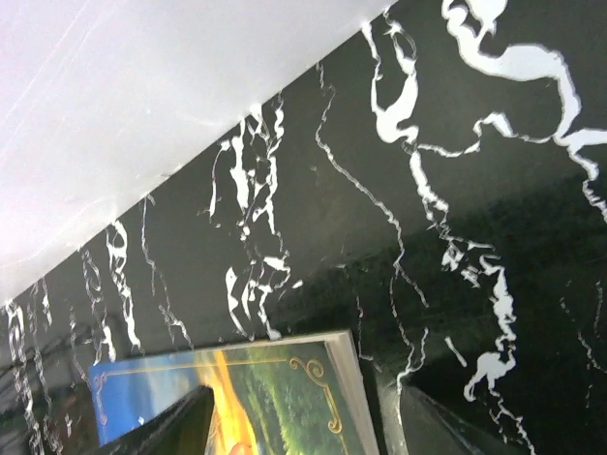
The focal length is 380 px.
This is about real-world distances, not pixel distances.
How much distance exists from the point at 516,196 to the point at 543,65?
0.034 metres

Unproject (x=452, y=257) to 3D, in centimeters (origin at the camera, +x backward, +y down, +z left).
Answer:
(-11.3, 0.9, -4.5)

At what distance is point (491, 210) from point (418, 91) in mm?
42

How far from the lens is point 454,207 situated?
0.111m

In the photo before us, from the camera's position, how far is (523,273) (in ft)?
0.335

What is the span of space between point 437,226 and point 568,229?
0.034 m

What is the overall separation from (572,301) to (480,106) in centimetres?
5.8

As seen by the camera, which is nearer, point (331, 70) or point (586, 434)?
point (586, 434)

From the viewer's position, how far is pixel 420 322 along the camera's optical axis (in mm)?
120

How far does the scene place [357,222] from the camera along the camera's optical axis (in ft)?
0.429

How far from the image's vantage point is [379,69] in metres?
0.123

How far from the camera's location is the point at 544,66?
0.315 feet

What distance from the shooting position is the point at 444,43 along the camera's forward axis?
110mm

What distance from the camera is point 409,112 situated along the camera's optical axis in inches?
4.63

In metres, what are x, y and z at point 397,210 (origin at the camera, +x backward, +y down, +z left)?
(-0.122, -0.005, -0.030)

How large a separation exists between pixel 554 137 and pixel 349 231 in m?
0.066

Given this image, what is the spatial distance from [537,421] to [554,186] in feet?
0.214

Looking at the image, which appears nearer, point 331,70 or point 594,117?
point 594,117

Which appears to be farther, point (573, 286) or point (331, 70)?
point (331, 70)

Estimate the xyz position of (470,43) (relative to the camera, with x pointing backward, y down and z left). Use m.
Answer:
(-0.106, -0.052, -0.047)

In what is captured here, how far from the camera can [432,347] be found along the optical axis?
118 mm
